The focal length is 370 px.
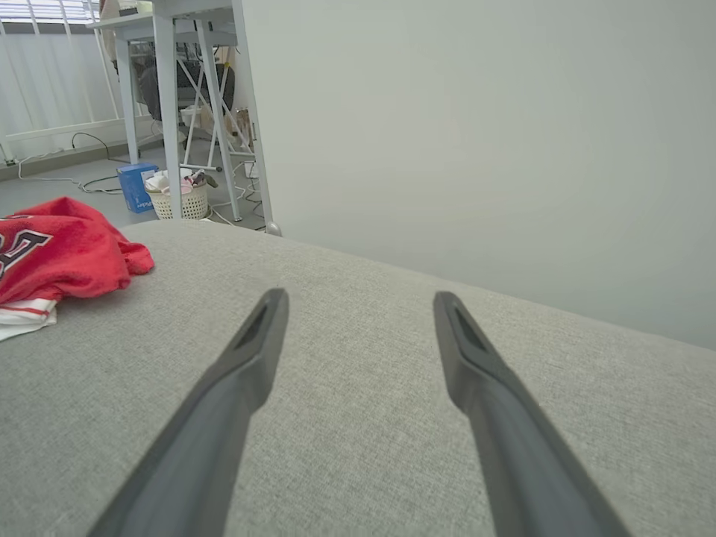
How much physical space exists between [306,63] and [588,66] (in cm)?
40.9

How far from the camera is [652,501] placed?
0.551 ft

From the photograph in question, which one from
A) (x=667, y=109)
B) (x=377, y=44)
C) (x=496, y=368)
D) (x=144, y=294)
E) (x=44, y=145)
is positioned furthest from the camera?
(x=44, y=145)

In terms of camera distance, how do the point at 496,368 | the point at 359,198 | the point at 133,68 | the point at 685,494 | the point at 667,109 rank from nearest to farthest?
the point at 496,368 < the point at 685,494 < the point at 667,109 < the point at 359,198 < the point at 133,68

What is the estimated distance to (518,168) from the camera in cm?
48.3

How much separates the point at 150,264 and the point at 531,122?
0.47 m

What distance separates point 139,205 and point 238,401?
1872 millimetres

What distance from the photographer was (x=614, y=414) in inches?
8.43

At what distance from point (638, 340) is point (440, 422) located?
0.646ft

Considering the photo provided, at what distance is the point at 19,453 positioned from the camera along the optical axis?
19.4cm

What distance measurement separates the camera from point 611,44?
376 millimetres

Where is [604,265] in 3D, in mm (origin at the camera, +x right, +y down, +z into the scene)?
(316, -3, 473)

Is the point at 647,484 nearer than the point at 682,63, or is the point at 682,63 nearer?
the point at 647,484

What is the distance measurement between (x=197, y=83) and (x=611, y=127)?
8.085ft

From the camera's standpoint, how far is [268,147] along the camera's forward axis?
73.1 centimetres

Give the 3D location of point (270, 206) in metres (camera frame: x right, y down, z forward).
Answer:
(-0.196, -0.137, 0.811)

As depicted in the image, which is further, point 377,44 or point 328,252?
point 377,44

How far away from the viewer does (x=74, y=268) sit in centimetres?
29.3

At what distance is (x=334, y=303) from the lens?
1.037ft

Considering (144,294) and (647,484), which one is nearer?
(647,484)

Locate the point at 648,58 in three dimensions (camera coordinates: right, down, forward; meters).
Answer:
(0.294, -0.213, 0.365)

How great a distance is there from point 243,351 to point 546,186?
48.8 centimetres

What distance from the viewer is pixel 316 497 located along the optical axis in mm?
171
